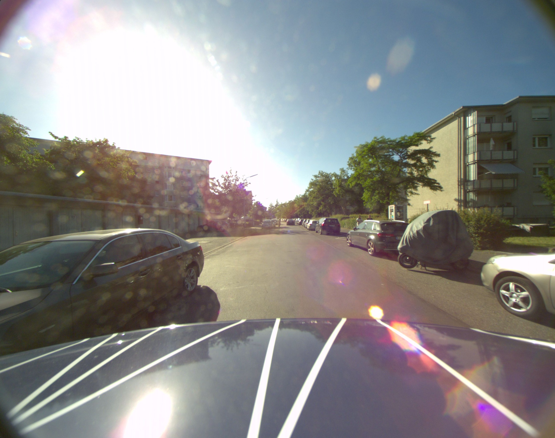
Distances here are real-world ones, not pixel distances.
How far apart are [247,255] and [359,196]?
47427mm

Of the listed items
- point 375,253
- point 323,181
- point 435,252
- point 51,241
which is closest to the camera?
point 435,252

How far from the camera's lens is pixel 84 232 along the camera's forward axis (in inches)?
457

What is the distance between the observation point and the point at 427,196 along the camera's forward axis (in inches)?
977

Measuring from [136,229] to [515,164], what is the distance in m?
34.4

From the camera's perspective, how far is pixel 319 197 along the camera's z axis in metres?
62.4

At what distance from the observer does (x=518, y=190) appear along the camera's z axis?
60.1 feet

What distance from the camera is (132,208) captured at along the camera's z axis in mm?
14818

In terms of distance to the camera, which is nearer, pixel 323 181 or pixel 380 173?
pixel 380 173

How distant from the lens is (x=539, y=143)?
18794 millimetres

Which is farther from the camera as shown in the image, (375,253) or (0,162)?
(0,162)

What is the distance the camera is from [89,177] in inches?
814

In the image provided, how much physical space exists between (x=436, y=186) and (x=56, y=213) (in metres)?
28.7

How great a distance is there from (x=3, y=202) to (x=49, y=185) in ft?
61.7

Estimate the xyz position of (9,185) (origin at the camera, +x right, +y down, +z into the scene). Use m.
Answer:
(-18.99, -2.54, 13.77)

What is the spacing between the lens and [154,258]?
151 inches

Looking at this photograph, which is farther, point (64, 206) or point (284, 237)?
point (284, 237)

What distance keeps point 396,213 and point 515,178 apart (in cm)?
1223

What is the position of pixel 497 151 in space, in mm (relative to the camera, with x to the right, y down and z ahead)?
(22050, -7049, 19612)

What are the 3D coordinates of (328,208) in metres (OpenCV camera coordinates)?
(16.94, -4.34, 65.48)

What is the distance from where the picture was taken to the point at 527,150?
18.3 meters

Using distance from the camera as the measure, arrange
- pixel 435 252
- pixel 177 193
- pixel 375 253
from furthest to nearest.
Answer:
pixel 177 193 > pixel 375 253 > pixel 435 252

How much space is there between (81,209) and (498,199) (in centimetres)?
3472
